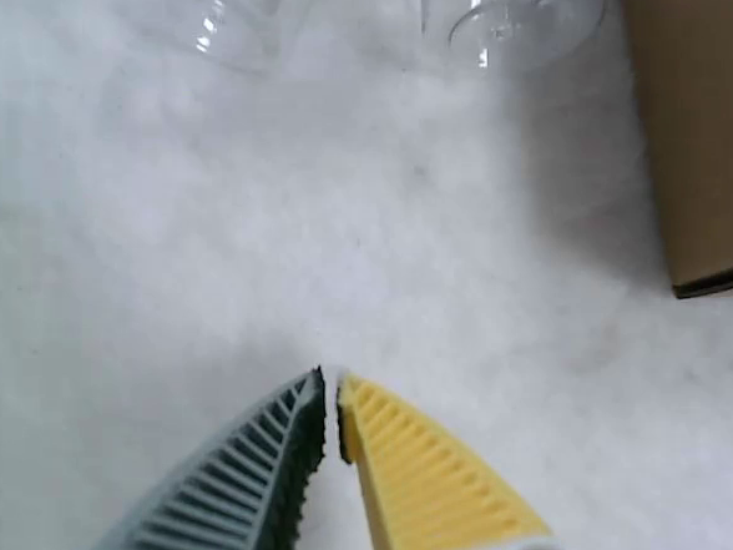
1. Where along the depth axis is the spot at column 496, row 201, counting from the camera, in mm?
171 mm.
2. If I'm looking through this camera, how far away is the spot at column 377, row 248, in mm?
171 mm.
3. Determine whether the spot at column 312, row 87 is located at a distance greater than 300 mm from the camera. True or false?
False.
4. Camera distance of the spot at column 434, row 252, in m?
0.168 m.
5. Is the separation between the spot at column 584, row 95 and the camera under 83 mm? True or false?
False.
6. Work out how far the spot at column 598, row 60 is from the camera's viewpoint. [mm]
175 mm.
